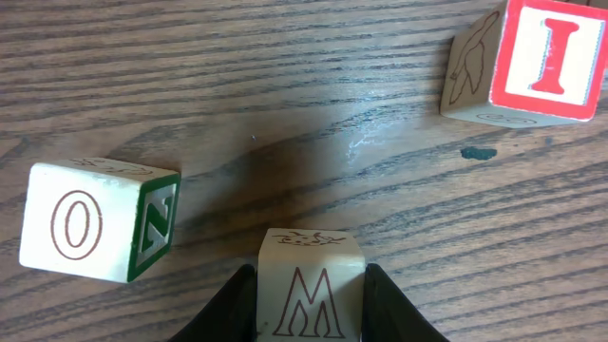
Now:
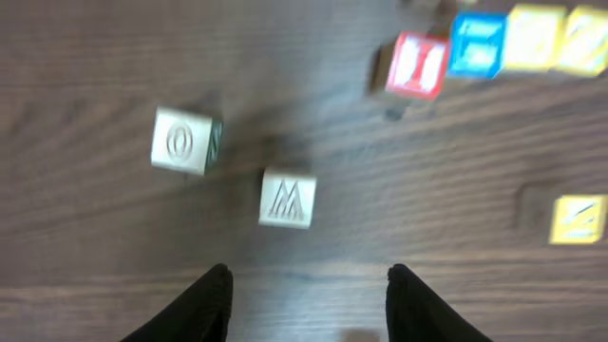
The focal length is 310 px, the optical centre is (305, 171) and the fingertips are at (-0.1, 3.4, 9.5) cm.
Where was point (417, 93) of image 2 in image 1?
[557, 105]
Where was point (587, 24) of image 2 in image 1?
out of view
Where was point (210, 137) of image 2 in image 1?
[139, 214]
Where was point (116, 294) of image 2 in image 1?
out of view
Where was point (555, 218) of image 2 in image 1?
out of view
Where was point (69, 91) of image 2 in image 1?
out of view
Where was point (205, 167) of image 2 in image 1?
[132, 268]
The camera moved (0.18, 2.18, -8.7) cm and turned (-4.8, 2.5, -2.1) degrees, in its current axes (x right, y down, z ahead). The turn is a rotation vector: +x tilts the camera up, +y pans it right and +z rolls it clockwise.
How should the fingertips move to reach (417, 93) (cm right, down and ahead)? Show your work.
Same point in image 1: (557, 105)
Lens distortion: small
Corrected for the turn = (557, 105) rotated by (4.8, -2.5, 2.1) degrees = (543, 89)
Disparity in x = 543 - 417 = 126 px
Pixels from centre = 543 - 305 = 238 px
Depth = (focal length * move right - pixels from centre * move ahead) / disparity = (310 * 0.18 - 238 * (-8.7)) / 126 = (55.8 - (-2070.6)) / 126 = 2126.4 / 126 = 16.9 cm
Right of the camera = (x - centre x) * depth / focal length = (417 - 305) * 16.9 / 310 = 6.1 cm
Down from the camera = (y - centre y) * depth / focal length = (93 - 171) * 16.9 / 310 = -4.3 cm
From the fingertips = (right, down, depth) - fingertips = (6.1, -4.3, 16.9) - (-0.1, 3.4, 9.5) = (6.2, -7.7, 7.4) cm
Between the fingers? no
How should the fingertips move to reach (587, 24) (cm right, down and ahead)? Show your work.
Same point in image 1: out of view, so can't triangulate
Estimated depth ~ 16.6 cm
Right of the camera ~ 15.3 cm
Down from the camera ~ -8.0 cm
From the fingertips = (right, down, depth) - fingertips = (15.3, -8.0, 16.6) - (-0.1, 3.4, 9.5) = (15.4, -11.4, 7.1) cm
Between the fingers? no
